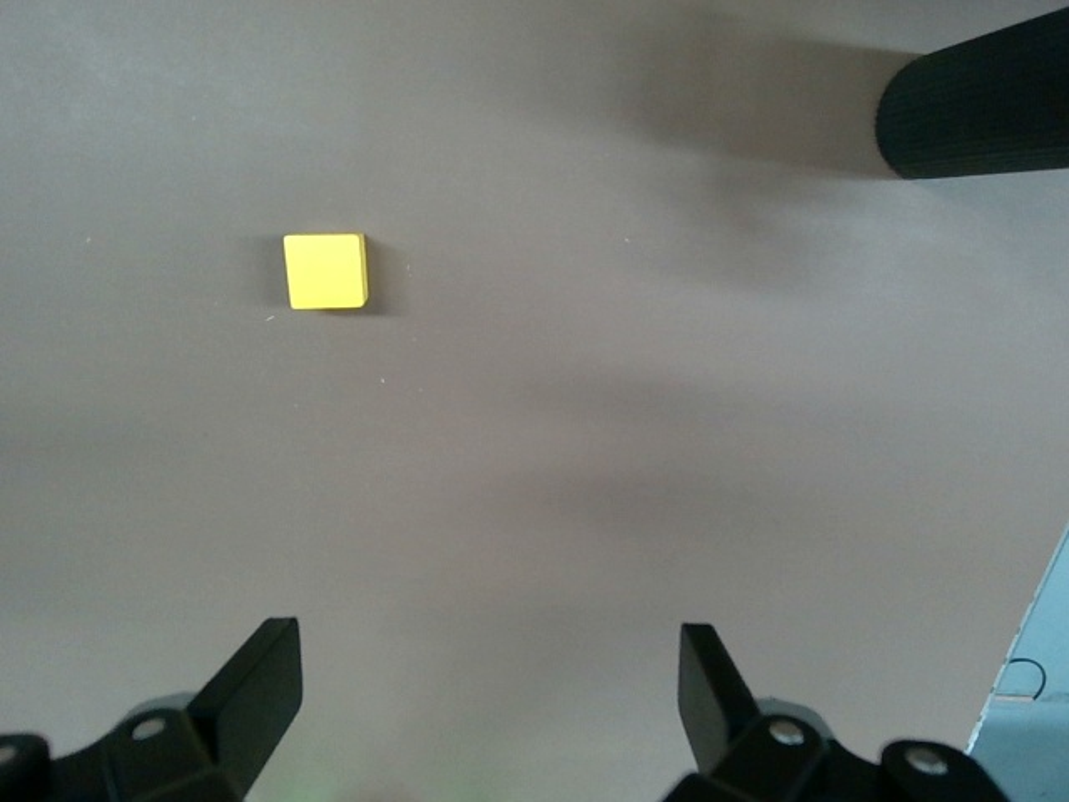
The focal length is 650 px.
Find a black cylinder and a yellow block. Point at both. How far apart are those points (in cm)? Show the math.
Black cylinder: pixel (977, 109), depth ≈ 41.2 cm
Yellow block: pixel (326, 273), depth ≈ 43.7 cm
Offset across the image ≈ 43.8 cm
Depth offset = 43.7 − 41.2 = 2.5 cm
Total distance = √(offset across the image² + depth offset²) = √(43.8² + 2.5²) = 43.9 cm
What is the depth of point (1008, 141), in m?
0.401
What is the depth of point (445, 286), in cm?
50.3
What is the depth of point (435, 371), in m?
0.520
